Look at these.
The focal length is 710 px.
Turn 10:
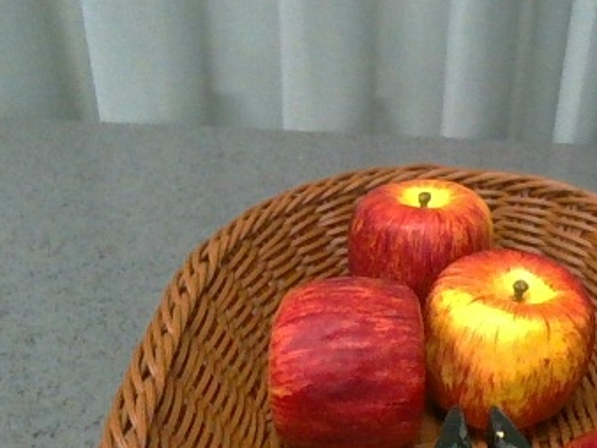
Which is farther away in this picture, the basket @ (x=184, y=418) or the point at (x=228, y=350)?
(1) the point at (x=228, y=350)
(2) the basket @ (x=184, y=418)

(1)

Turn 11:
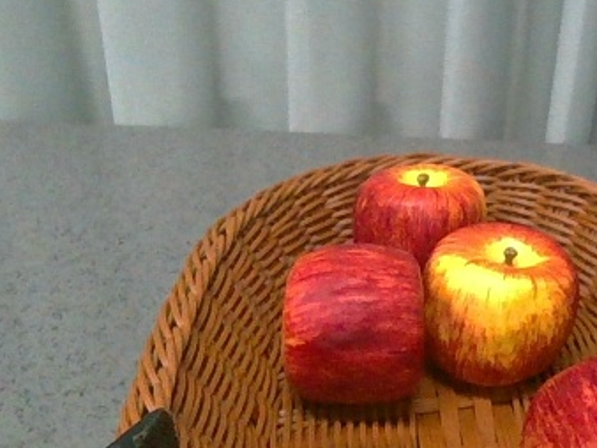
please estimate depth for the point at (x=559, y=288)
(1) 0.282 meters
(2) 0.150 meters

(1)

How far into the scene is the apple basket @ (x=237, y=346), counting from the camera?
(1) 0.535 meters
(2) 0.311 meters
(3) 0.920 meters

(2)

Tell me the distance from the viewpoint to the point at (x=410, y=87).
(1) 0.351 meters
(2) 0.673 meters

(2)

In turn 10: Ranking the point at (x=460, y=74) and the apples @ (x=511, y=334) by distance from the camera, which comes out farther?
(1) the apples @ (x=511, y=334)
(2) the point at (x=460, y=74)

(2)

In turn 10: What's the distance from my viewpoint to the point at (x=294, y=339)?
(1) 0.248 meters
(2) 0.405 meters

(1)

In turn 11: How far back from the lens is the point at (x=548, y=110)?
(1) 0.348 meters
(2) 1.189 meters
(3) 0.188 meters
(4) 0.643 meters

(4)

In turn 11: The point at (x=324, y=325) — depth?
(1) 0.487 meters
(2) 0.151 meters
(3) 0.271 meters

(3)

